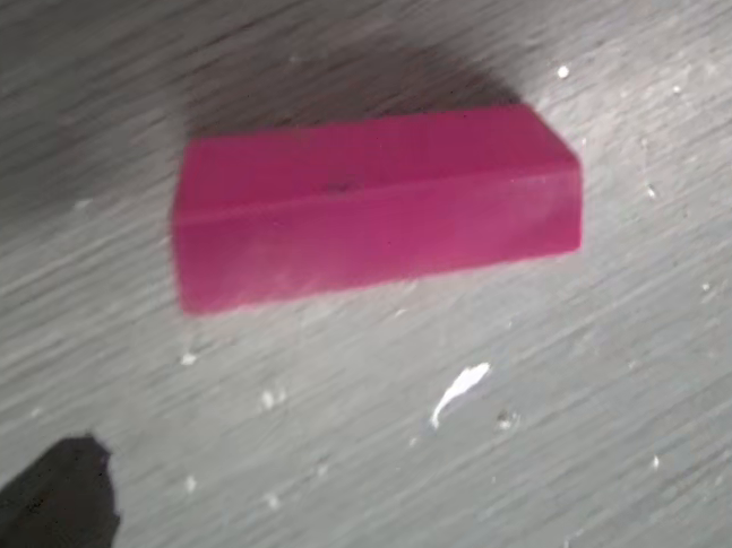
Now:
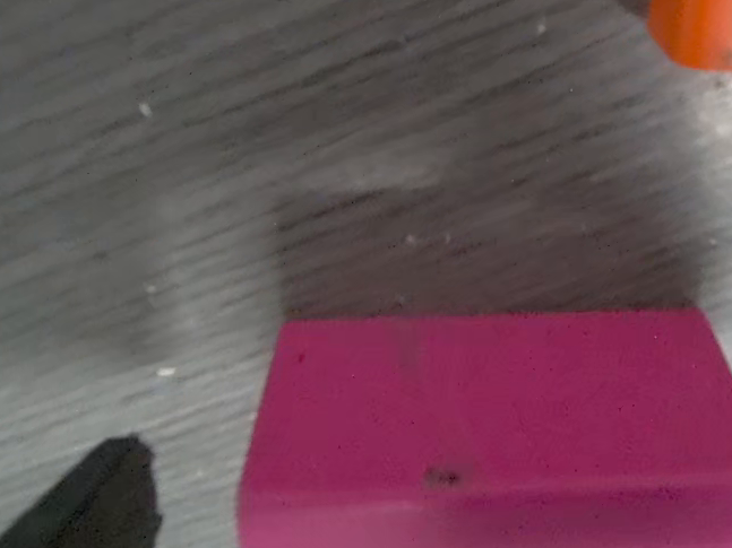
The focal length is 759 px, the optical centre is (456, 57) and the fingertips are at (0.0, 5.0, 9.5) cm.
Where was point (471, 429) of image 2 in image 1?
[355, 162]
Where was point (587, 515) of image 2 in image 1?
[449, 215]
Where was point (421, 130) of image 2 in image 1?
out of view
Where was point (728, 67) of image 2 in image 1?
out of view
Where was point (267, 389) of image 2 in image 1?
[188, 175]
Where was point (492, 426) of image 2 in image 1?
[371, 159]
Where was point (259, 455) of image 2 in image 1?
[185, 190]
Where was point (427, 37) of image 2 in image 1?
out of view
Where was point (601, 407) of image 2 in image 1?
[461, 151]
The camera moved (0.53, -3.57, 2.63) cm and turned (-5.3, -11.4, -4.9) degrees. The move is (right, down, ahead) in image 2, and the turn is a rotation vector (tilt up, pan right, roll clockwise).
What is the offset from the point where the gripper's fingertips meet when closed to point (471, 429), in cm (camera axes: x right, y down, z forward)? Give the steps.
Same point in image 1: (355, 162)
Lens distortion: small
Corrected for the turn = (355, 162) rotated by (5.3, 11.4, 4.9) degrees = (501, 88)
Shift in y = 88 − 429 = -341 px
Pixels from centre = 88 − 57 = 31 px
Depth = (focal length × move down − pixels from centre × move ahead) ÷ shift = (759 × (-3.57) − 31 × 2.63) ÷ (-341) = (-2709.63 − 81.53) ÷ (-341) = -2791.16 ÷ (-341) = 8.2 cm
Right of the camera ≈ 0.2 cm
Down from the camera ≈ 3.8 cm
From the fingertips = (right, down, depth) − fingertips = (0.2, 3.8, 8.2) − (0.0, 5.0, 9.5) = (0.2, -1.2, -1.3) cm
Between the fingers? maybe
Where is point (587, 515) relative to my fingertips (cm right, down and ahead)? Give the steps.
Same point in image 1: (449, 215)
Lens distortion: small
Corrected for the turn = (449, 215) rotated by (5.3, 11.4, 4.9) degrees = (590, 150)
Shift in y = 150 − 515 = -365 px
Pixels from centre = 150 − 57 = 93 px
Depth = (focal length × move down − pixels from centre × move ahead) ÷ shift = (759 × (-3.57) − 93 × 2.63) ÷ (-365) = (-2709.63 − 244.59) ÷ (-365) = -2954.22 ÷ (-365) = 8.1 cm
Right of the camera ≈ 1.4 cm
Down from the camera ≈ 4.6 cm
From the fingertips = (right, down, depth) − fingertips = (1.4, 4.6, 8.1) − (0.0, 5.0, 9.5) = (1.4, -0.4, -1.4) cm
Between the fingers? maybe
